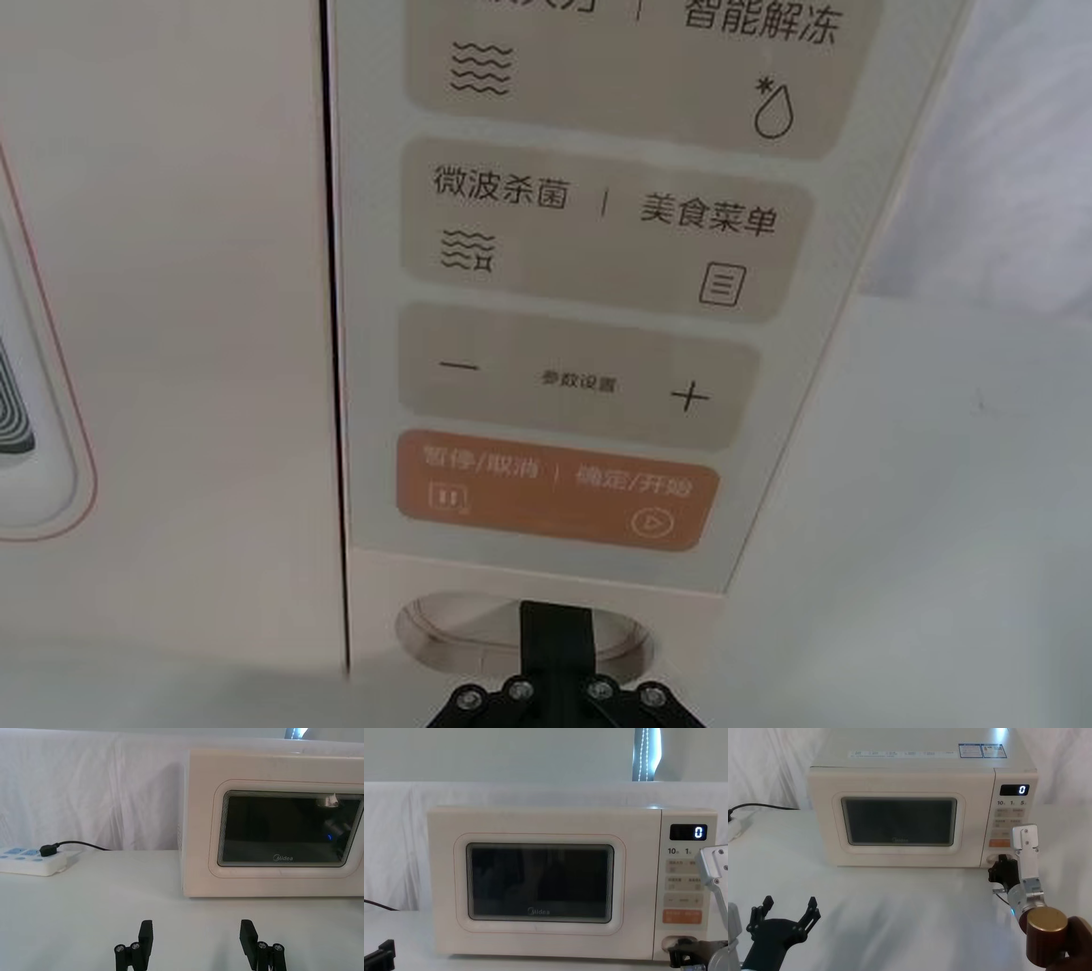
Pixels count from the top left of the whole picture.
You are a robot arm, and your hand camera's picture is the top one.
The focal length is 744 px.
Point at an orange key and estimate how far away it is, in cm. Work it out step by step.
Pixel: (557, 494)
Edge pixels: (397, 472), (709, 511)
Size in the image = √((709 - 397)² + (511 - 472)²) = 314 px
True size ≈ 5.8 cm
Distance from the camera = focal length · true size / size in the image = 744 · 5.8 / 314 = 13.7 cm
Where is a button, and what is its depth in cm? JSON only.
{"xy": [482, 625], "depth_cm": 16.5}
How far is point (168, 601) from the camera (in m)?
0.168
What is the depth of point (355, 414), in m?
0.130
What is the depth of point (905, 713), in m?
0.207
